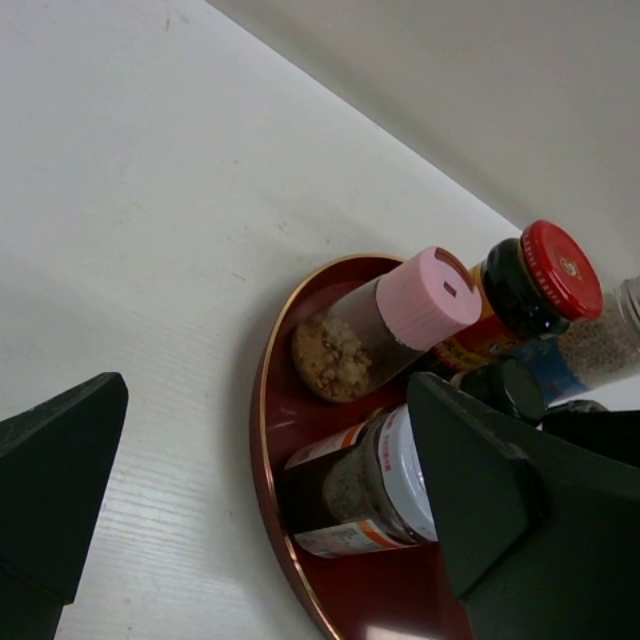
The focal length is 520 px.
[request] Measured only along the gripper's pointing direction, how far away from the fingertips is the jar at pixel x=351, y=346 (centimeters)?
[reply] 9.8 cm.
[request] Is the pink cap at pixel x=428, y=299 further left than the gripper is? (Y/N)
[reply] N.
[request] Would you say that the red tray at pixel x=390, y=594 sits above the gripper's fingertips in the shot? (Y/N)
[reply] N.
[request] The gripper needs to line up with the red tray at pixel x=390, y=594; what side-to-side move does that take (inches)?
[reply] 2.7 in right.
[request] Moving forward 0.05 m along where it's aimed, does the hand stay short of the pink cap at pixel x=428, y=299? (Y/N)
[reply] Y.
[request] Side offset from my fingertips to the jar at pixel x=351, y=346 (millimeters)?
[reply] 45 mm right.
